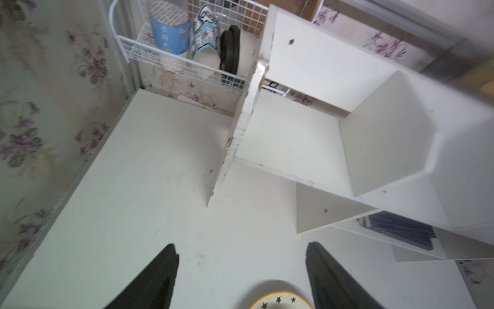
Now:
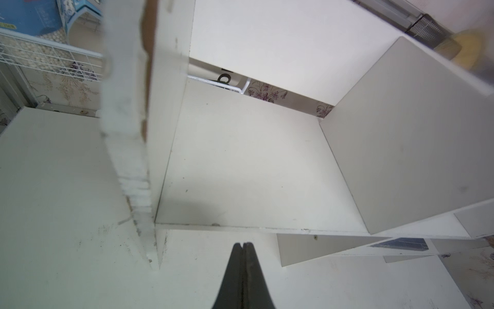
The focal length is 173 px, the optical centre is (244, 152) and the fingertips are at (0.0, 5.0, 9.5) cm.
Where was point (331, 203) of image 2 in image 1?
[332, 173]
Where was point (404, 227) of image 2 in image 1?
[378, 195]
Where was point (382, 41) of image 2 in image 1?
[384, 72]
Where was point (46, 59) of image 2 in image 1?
[176, 66]
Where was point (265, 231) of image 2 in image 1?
[286, 176]
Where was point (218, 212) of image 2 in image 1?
[262, 157]
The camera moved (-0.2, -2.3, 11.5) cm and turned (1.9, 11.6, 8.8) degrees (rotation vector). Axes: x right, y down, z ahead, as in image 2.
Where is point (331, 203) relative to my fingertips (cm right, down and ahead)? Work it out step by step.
Match in image 1: (332, 173)
Lens distortion: small
Corrected for the turn = (332, 173) rotated by (-1.9, -11.6, -8.8) degrees = (294, 167)
Disparity in x = 294 - 331 = -37 px
Pixels from centre = 294 - 244 = 50 px
Depth = (focal length · move right - pixels from centre · move ahead) / disparity = (173 · (-0.2) - 50 · 11.5) / (-37) = (-34.6 - 575) / (-37) = -609.6 / (-37) = 16.5 cm
Right of the camera ≈ 8.4 cm
Down from the camera ≈ 4.5 cm
From the fingertips = (right, down, depth) - fingertips = (8.4, 4.5, 16.5) - (0.0, 5.0, 9.5) = (8.4, -0.5, 7.0) cm
Between the fingers? no
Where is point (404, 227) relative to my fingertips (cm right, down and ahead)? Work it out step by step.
Match in image 1: (378, 195)
Lens distortion: small
Corrected for the turn = (378, 195) rotated by (-1.9, -11.6, -8.8) degrees = (334, 179)
Disparity in x = 334 - 404 = -70 px
Pixels from centre = 334 - 244 = 90 px
Depth = (focal length · move right - pixels from centre · move ahead) / disparity = (173 · (-0.2) - 90 · 11.5) / (-70) = (-34.6 - 1035) / (-70) = -1069.6 / (-70) = 15.3 cm
Right of the camera ≈ 14.2 cm
Down from the camera ≈ 6.2 cm
From the fingertips = (right, down, depth) - fingertips = (14.2, 6.2, 15.3) - (0.0, 5.0, 9.5) = (14.2, 1.2, 5.8) cm
Between the fingers? no
